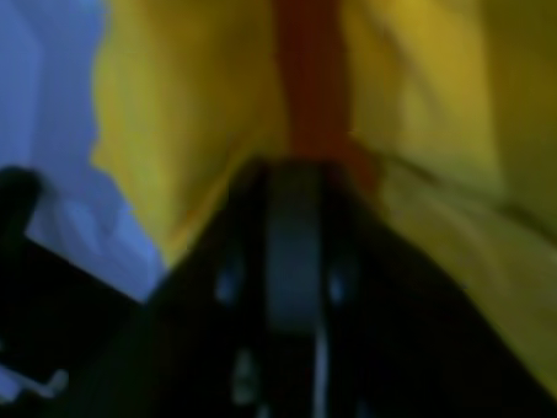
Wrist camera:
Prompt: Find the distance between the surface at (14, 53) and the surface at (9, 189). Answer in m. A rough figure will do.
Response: 0.07 metres.

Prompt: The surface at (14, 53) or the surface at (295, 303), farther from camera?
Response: The surface at (14, 53).

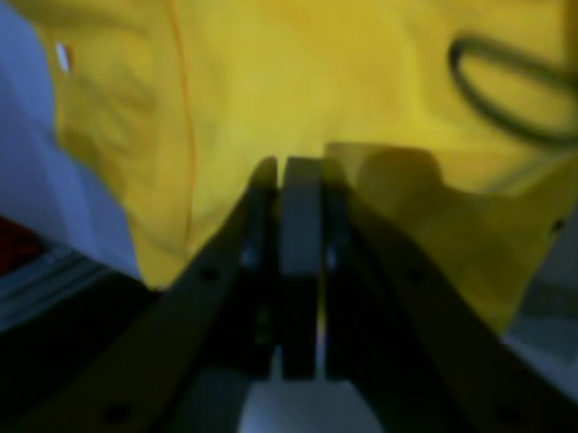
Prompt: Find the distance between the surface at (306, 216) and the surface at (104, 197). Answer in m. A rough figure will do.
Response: 0.32 metres.

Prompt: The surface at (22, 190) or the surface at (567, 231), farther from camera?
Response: The surface at (22, 190).

